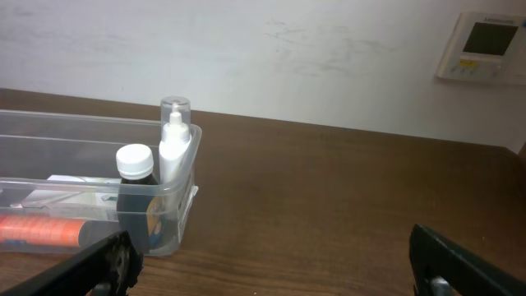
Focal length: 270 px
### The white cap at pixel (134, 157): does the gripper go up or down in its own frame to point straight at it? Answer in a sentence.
For pointing at the white cap at pixel (134, 157), the required vertical shift in the gripper frame is down.

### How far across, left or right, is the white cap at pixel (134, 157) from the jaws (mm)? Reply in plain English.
For the white cap at pixel (134, 157): 114 millimetres to the left.

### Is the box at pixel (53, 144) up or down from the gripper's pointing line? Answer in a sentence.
For pointing at the box at pixel (53, 144), the required vertical shift in gripper coordinates is down.

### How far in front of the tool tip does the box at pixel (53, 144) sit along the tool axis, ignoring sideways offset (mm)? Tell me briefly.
Looks like 248 millimetres.

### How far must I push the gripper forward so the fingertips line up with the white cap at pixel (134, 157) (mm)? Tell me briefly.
139 millimetres forward.

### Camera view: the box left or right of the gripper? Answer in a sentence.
Pretty sure it's left.

